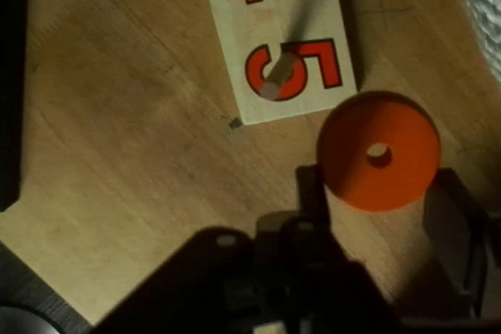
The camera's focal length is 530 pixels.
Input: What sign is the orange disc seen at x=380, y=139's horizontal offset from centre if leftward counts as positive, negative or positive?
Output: Negative
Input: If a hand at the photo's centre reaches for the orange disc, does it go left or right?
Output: Right
